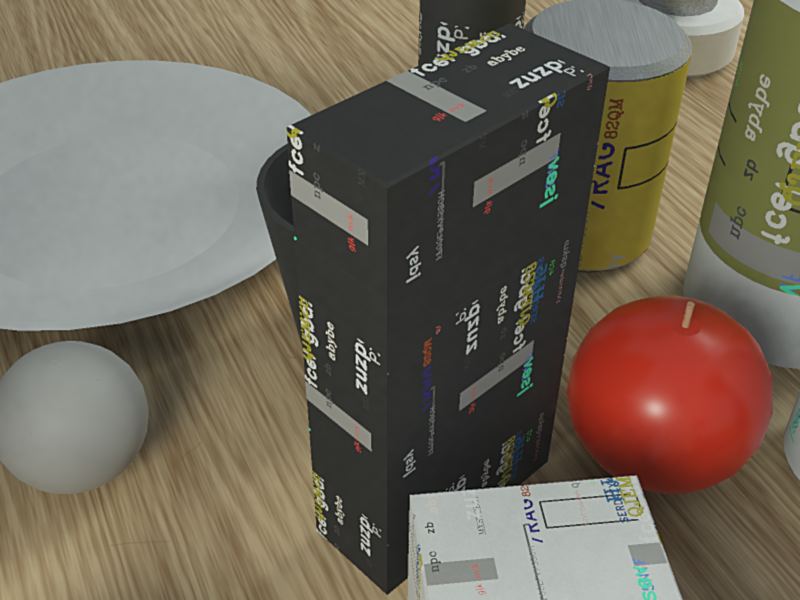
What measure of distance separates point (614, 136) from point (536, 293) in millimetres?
141

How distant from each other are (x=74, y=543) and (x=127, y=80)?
0.313 metres

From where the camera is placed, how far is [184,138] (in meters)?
0.572

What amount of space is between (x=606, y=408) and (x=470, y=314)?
3.35 inches

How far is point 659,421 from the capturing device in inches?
13.74

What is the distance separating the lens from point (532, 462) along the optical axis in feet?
1.282

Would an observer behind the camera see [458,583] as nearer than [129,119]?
Yes

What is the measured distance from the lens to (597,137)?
0.996 feet

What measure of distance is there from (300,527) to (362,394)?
0.327 feet

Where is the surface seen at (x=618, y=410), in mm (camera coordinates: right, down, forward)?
(77, 39, 356)

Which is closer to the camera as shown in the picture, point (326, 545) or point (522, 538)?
point (522, 538)

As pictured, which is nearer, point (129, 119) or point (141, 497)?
point (141, 497)

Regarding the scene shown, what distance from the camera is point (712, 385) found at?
0.348 m

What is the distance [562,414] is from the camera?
422 millimetres

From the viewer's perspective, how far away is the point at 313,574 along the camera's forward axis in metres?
0.363

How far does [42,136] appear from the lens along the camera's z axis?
1.864ft

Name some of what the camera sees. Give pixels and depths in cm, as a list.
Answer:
- box (439, 279): 27.9 cm

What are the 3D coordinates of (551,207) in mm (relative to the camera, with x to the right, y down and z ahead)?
(45, -28, 304)
